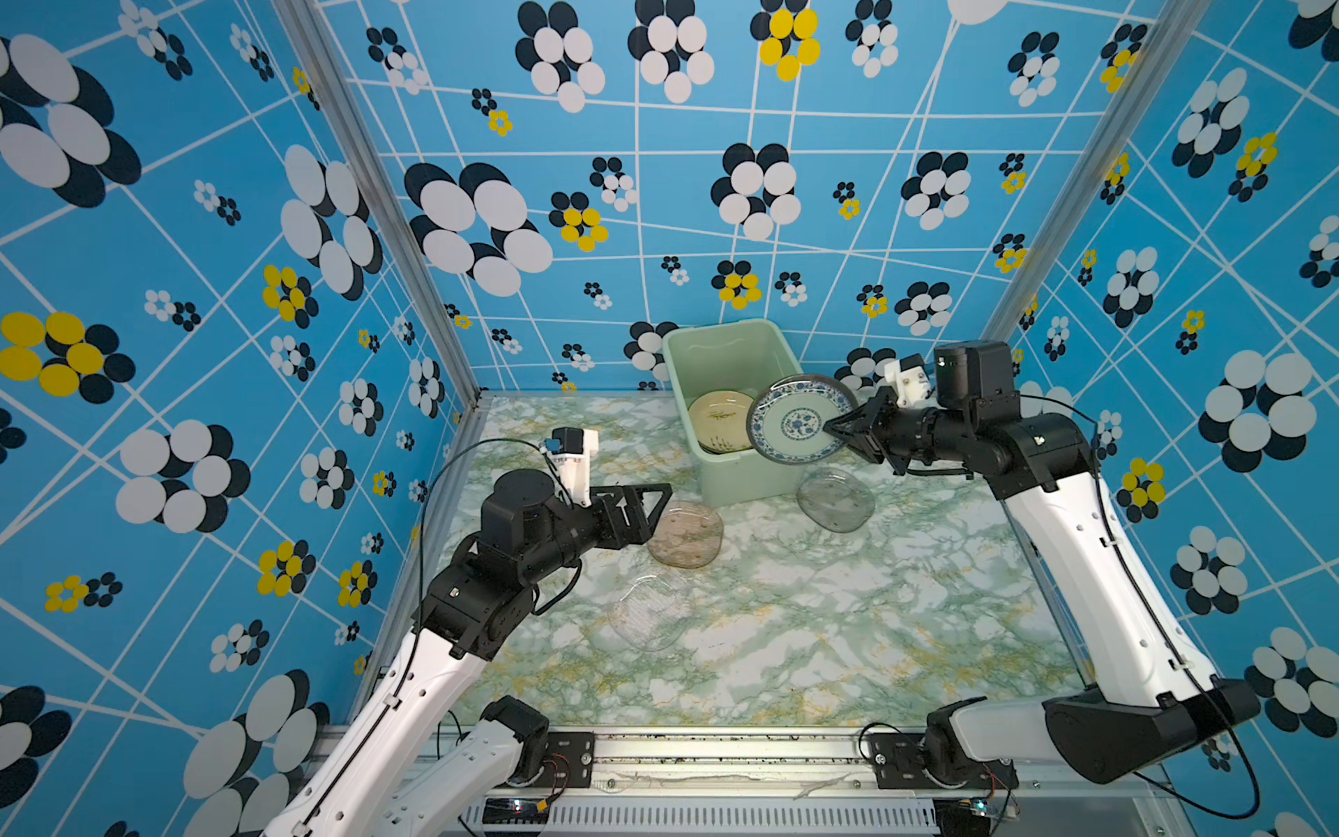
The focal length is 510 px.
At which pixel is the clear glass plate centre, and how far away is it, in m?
(653, 612), 0.898 m
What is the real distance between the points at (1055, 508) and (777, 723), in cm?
54.8
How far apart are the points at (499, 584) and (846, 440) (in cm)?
42.4
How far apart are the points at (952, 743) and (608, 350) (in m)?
0.946
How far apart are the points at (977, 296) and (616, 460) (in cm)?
82.4
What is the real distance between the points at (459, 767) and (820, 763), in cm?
50.4
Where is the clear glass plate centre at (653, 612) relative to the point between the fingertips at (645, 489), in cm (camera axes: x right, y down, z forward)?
-0.3, 23.6, 22.7
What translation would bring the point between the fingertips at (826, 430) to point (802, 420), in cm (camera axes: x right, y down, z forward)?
-2.8, -1.3, 1.8
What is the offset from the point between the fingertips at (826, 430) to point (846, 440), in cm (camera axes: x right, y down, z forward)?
0.9, 1.4, -5.7
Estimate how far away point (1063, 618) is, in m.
0.931
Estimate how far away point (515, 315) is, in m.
1.100
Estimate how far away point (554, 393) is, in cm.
124.9
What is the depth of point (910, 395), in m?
0.626
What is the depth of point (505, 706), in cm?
67.9
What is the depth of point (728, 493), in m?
1.023
